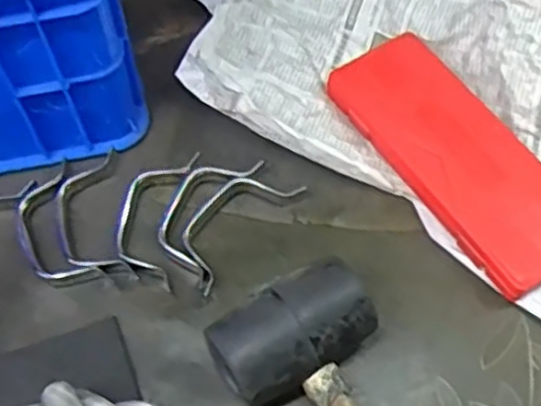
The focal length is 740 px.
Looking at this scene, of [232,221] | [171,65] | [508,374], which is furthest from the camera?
[171,65]

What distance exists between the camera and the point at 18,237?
60.3 cm

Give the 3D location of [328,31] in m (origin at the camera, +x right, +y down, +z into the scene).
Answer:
(0.056, -0.162, 0.708)

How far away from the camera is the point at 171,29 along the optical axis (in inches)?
29.53

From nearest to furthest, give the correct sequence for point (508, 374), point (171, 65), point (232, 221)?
1. point (508, 374)
2. point (232, 221)
3. point (171, 65)

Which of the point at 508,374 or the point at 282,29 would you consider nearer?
the point at 508,374

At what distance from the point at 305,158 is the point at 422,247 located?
12.6 cm

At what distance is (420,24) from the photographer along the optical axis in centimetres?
70.1

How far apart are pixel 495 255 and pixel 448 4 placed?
25.4cm

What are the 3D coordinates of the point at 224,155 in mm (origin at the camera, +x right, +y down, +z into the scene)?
(-40, -42, 649)

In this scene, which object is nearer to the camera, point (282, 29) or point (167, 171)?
point (167, 171)

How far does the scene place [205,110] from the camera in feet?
2.195

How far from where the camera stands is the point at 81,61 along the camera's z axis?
56.3 centimetres

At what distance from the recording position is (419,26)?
0.702 meters

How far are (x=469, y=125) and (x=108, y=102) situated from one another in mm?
306

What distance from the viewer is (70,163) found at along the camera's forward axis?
63.4 centimetres

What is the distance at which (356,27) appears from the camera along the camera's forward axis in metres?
0.713

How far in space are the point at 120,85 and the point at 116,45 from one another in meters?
0.047

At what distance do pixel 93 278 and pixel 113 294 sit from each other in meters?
0.021

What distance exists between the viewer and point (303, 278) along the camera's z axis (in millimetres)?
529

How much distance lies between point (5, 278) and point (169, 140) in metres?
0.183

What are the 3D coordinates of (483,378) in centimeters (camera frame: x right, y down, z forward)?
(16.3, 13.5, 55.8)

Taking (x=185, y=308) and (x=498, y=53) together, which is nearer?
(x=185, y=308)
